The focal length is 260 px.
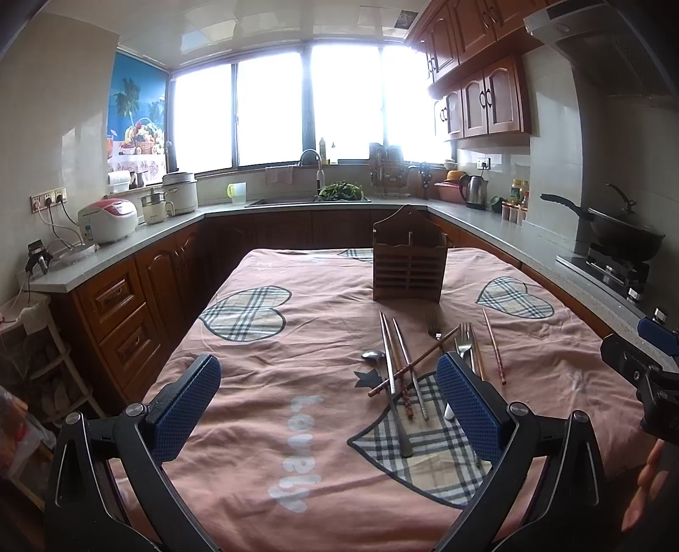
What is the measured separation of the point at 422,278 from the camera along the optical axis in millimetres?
495

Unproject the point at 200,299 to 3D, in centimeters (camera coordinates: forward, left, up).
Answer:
(153.9, 80.7, -13.3)

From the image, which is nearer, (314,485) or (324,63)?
(314,485)

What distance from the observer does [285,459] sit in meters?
0.213

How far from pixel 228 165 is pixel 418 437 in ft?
8.096

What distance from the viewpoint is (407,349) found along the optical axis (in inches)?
14.79

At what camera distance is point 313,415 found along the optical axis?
10.60 inches

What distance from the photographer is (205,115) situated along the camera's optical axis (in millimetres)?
1936

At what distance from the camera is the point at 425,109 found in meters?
1.828

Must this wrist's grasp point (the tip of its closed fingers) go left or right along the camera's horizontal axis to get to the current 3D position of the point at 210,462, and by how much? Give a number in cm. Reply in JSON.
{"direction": "left", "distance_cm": 11.8}

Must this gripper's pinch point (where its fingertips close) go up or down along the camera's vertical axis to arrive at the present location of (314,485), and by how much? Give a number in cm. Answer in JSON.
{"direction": "down", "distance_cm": 15.3}

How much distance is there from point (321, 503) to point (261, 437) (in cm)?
10.2

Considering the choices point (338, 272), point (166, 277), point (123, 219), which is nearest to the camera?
point (338, 272)

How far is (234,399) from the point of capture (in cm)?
28.6

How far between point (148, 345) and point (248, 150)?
1.845 m

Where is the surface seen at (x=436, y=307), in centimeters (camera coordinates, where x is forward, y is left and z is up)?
(48.5, -21.6, -5.7)

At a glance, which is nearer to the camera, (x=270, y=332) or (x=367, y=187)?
(x=270, y=332)

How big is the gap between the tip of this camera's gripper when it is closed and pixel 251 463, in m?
0.183

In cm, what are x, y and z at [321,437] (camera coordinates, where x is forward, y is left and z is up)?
(24.0, 0.6, -16.8)

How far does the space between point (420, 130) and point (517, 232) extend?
1.565 m

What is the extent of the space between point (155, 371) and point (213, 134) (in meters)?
2.070

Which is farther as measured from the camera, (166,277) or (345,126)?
(345,126)

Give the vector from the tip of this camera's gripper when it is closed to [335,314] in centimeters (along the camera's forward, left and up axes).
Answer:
(34.5, -1.6, -2.9)

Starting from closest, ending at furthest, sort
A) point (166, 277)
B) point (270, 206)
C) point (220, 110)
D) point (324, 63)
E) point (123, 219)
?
point (123, 219) < point (166, 277) < point (270, 206) < point (324, 63) < point (220, 110)

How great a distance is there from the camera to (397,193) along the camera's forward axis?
73.05 inches

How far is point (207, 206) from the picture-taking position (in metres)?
1.970

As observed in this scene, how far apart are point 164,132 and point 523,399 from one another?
2872mm
